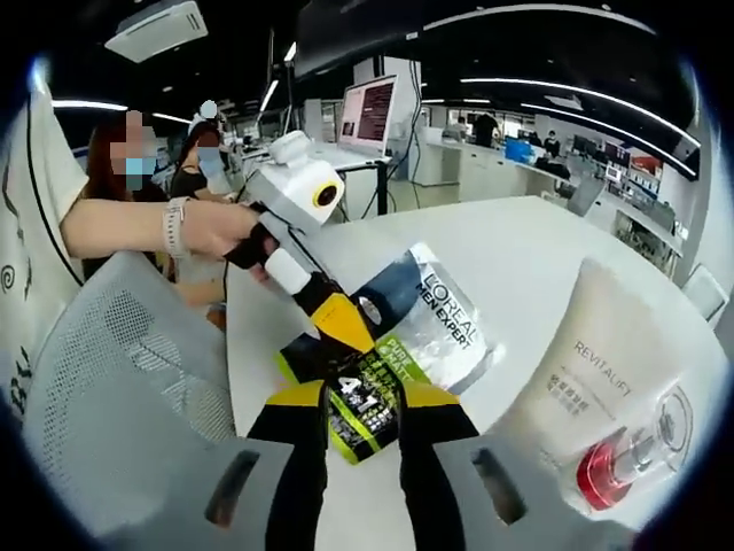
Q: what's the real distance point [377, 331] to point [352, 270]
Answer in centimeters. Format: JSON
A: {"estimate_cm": 22.4}
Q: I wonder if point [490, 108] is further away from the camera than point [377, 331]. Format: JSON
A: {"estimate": true}
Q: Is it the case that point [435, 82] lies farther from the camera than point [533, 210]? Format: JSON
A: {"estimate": true}
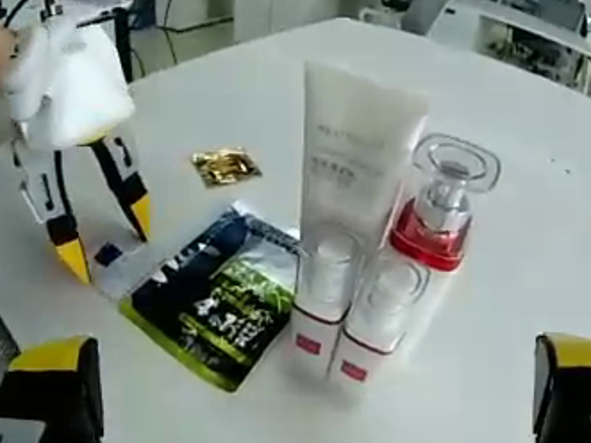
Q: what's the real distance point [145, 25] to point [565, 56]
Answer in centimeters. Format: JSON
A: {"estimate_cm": 401.0}
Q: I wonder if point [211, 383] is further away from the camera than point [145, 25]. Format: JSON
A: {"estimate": false}
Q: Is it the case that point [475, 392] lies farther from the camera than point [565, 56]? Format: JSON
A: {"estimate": false}
